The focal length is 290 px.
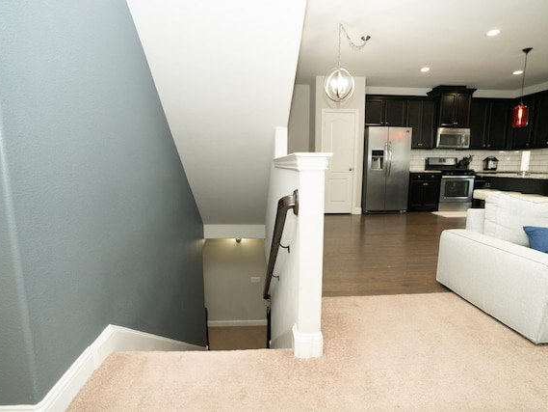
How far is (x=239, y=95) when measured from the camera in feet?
8.02

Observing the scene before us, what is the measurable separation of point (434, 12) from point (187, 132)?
9.32 ft

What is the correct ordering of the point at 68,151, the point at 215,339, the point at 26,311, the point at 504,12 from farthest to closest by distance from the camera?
the point at 215,339 > the point at 504,12 > the point at 68,151 > the point at 26,311

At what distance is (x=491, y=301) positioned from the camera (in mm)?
1887

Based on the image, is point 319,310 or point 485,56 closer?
point 319,310

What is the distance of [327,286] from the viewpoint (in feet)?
8.02

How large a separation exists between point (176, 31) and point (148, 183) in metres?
1.06

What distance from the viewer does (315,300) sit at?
1.45 metres

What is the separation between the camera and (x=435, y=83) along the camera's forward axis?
5.80 meters

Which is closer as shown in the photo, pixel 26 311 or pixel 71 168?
pixel 26 311

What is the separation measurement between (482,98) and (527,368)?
21.6 ft

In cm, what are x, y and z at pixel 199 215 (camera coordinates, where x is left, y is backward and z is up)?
(109, -420, -14)

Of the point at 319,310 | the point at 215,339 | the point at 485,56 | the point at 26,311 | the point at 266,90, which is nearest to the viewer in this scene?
the point at 26,311

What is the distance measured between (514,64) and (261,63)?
4.85m

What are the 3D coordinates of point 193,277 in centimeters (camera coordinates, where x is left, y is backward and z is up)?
(106, -372, -93)

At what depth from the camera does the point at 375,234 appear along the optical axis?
162 inches

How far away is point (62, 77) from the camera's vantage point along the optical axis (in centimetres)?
109

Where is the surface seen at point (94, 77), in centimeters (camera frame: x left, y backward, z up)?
(84, -133, 60)

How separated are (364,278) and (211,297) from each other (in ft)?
13.4

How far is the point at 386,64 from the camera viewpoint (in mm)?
4611

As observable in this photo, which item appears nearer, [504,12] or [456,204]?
[504,12]

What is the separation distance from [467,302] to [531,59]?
458cm

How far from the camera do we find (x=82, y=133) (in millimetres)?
1219
